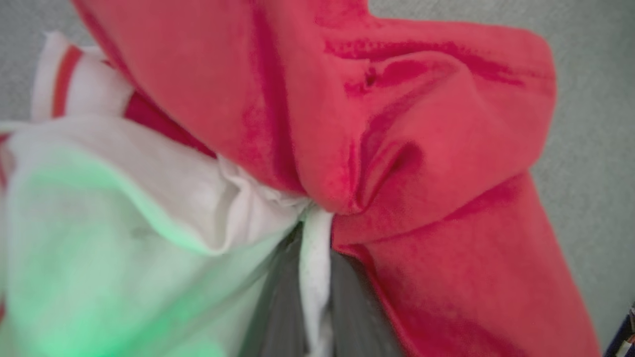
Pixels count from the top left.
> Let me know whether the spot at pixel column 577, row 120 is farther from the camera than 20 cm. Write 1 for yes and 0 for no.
0
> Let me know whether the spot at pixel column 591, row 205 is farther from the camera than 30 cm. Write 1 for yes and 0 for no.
0
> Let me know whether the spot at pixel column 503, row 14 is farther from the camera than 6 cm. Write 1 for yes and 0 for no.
1
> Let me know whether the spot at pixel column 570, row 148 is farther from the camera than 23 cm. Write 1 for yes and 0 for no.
0
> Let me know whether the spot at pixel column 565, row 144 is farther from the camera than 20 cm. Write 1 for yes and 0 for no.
0
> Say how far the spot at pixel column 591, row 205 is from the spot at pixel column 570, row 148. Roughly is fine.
3 cm
